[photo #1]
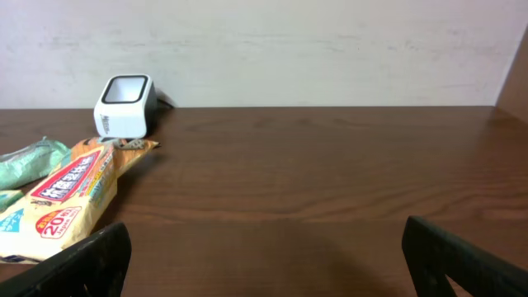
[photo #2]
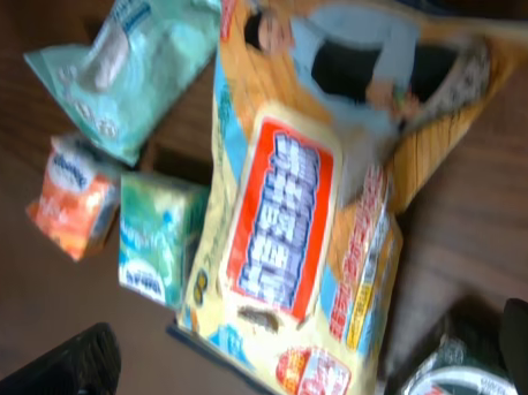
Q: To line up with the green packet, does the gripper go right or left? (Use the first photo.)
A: Left.
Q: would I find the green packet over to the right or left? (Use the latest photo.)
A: Left.
